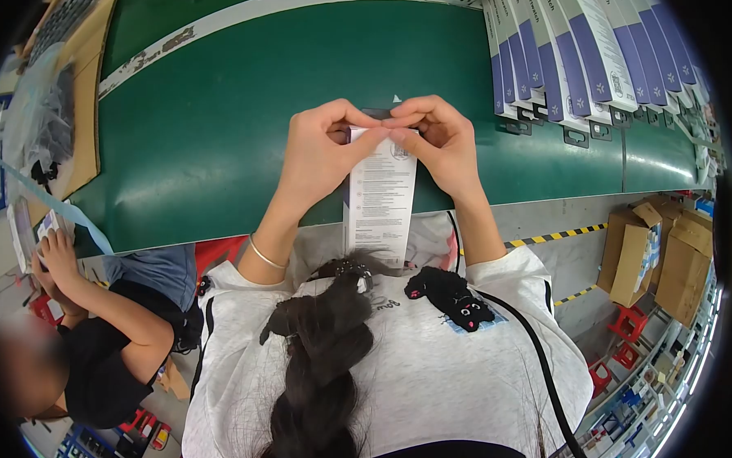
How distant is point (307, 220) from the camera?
309 mm

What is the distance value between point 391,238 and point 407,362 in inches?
6.41

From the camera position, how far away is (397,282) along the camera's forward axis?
0.837 feet

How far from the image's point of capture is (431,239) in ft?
1.350

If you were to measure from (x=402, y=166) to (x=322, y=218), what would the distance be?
0.117 m

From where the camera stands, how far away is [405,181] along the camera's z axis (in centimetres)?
26.5

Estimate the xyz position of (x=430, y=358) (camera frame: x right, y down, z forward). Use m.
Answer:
(0.049, 0.095, 0.164)

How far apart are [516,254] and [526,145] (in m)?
0.162

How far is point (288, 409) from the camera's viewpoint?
12.1 cm

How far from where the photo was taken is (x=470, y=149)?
22.3 centimetres

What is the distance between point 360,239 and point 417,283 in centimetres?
8.8

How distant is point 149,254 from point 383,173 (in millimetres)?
622

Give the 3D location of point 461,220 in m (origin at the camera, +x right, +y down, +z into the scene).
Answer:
(0.120, -0.010, 0.298)

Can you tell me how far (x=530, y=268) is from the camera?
1.034ft

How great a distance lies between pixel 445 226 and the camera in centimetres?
45.7

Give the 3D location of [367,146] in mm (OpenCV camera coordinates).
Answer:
(2, -75, 221)

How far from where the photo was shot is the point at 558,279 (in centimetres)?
126.4

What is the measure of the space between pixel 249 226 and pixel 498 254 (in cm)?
32.6
